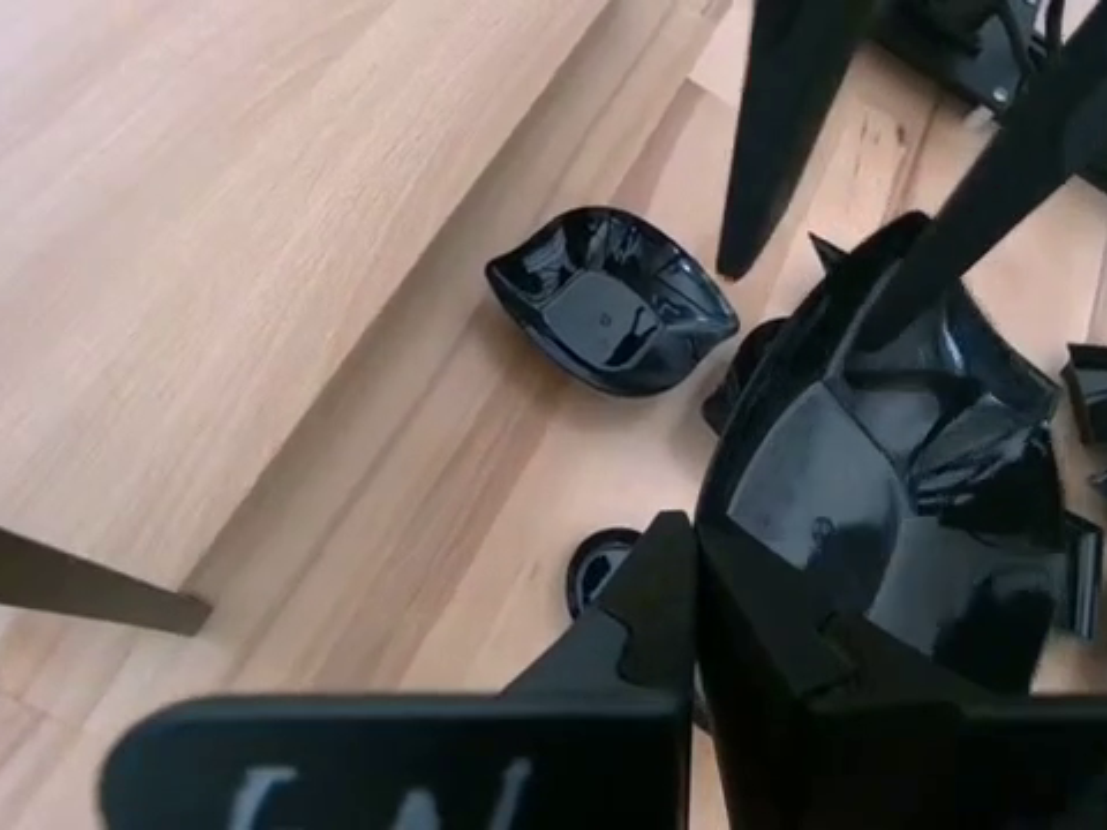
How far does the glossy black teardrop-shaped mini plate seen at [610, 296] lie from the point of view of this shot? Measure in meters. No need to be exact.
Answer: 0.31
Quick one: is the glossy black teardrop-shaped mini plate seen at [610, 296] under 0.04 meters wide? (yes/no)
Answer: no
